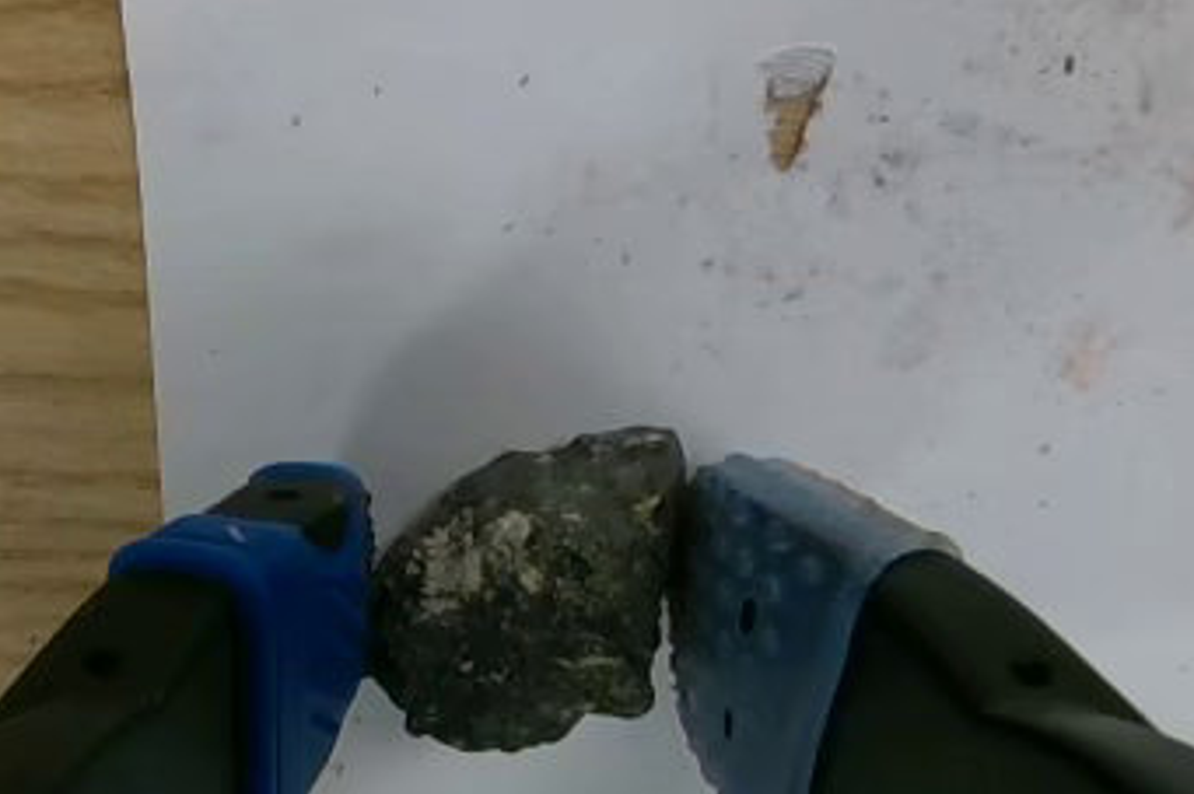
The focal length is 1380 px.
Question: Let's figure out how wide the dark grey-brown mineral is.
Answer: To grasp the dark grey-brown mineral, the gripper must open about 2.7 centimetres.

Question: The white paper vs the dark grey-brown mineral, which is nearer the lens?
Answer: Comparing the white paper and the dark grey-brown mineral, the smaller distance from the camera belongs to the white paper.

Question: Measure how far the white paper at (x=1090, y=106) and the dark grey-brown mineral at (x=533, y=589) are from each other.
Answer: As the crow flies, the white paper to the dark grey-brown mineral is 5.9 centimetres.

